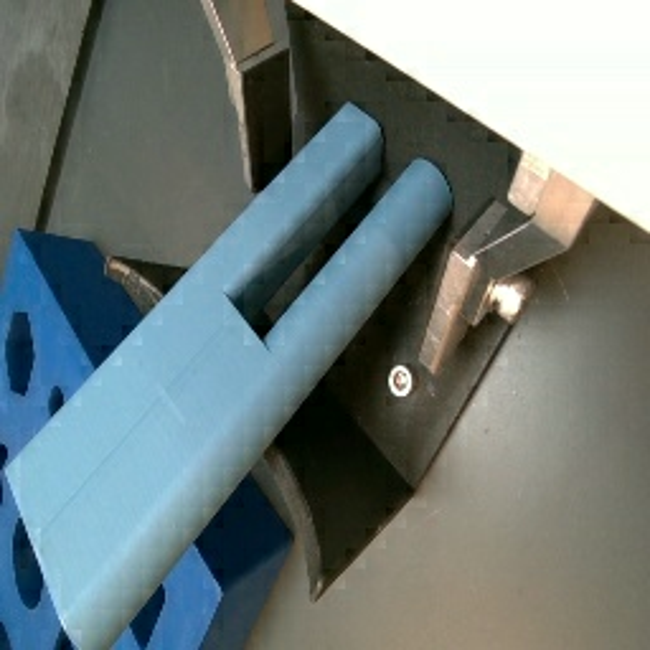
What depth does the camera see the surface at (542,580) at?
5.5 in
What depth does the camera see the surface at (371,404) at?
6.6 in
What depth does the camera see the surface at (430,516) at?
6.3 in
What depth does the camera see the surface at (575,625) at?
5.3 in
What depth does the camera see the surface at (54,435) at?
4.6 in
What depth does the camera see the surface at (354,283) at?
5.1 in
